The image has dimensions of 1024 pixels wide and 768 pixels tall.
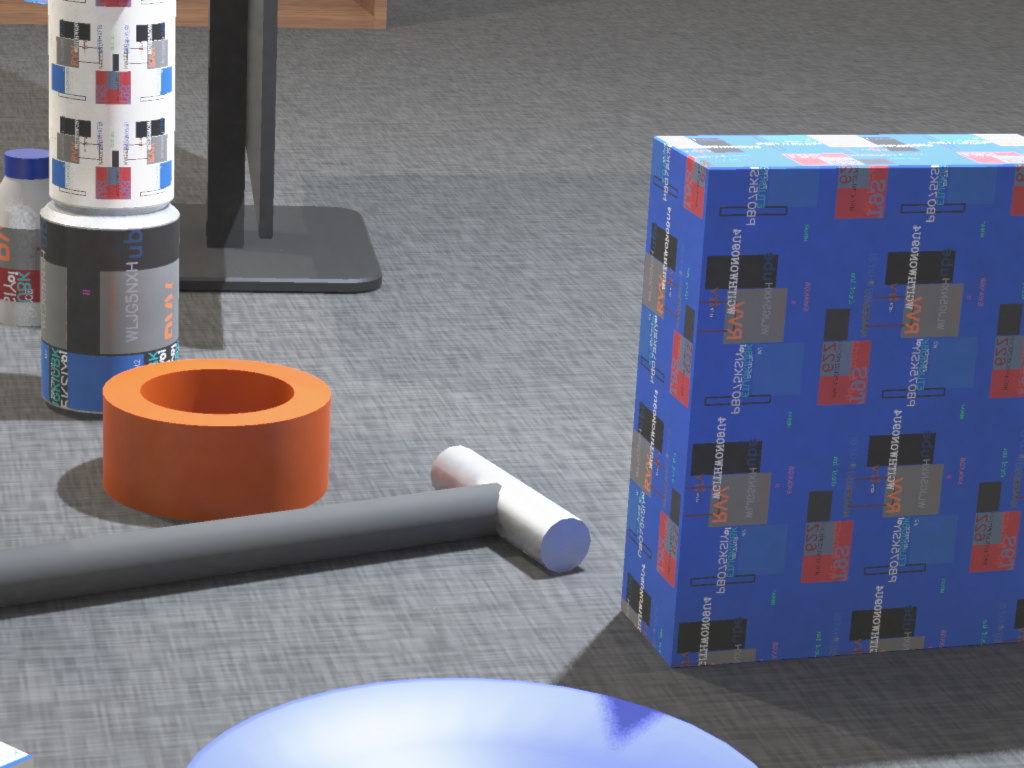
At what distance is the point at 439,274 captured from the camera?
1592 millimetres

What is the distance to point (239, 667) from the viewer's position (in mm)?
951

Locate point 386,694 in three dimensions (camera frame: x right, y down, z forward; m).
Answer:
(-0.048, 0.118, 0.882)

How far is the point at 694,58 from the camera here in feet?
8.476

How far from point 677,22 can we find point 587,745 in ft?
6.817

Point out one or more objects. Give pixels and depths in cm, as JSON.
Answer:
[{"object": "hammer", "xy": [305, 536], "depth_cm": 104.9}, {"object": "can", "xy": [105, 300], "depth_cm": 123.0}]

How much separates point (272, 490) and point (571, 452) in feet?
0.626

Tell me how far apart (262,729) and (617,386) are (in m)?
0.548

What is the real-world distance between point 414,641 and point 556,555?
0.348ft

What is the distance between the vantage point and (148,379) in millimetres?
1163

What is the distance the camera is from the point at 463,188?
1864mm

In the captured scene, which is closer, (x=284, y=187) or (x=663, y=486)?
(x=663, y=486)

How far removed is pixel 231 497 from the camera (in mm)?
1109

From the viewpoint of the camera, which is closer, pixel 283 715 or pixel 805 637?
pixel 283 715

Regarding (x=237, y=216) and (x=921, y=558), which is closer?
(x=921, y=558)

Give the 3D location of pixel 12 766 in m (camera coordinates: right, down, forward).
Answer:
(-0.172, 0.131, 0.799)

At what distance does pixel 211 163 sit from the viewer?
1.573 metres

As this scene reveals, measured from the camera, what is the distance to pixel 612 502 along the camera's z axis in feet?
3.824
